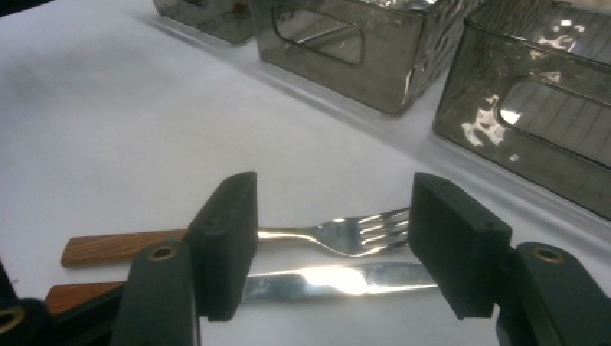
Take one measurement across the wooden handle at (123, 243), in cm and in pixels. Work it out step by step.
True size ≈ 1.5 cm
Endpoints: (122, 234), (125, 260)
Apparent size = √((125 - 122)² + (260 - 234)²) = 26 px
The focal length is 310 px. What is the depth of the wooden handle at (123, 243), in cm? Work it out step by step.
Depth = focal length × true size / apparent size = 310 × 1.5 / 26 = 17.9 cm
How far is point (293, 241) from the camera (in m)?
0.175
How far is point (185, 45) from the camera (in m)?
0.324
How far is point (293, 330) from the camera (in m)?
0.147
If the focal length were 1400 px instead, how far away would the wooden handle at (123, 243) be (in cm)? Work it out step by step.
Depth = focal length × true size / apparent size = 1400 × 1.5 / 26 = 80.8 cm
